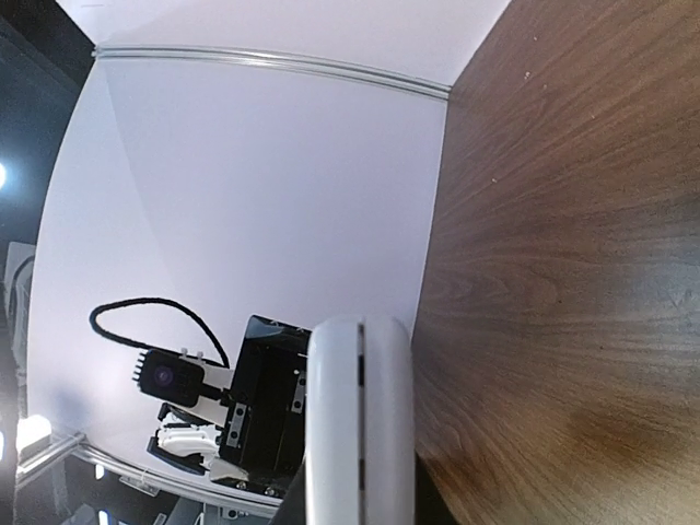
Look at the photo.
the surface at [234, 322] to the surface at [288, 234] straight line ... 21.3 centimeters
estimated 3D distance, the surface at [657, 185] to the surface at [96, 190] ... 98.4 centimeters
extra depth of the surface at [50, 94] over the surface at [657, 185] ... 165.1 centimeters
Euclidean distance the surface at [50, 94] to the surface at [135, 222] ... 226.3 centimeters
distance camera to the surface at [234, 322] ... 73.3 centimeters
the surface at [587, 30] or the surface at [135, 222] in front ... the surface at [587, 30]
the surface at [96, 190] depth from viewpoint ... 72.9 centimeters
